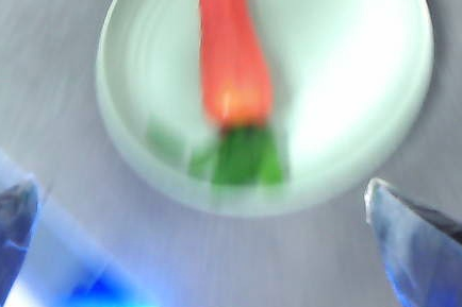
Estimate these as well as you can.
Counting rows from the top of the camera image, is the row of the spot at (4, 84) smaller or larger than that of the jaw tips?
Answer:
Smaller.
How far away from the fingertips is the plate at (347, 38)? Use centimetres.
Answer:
Approx. 19.3 cm.
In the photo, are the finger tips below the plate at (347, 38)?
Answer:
Yes.
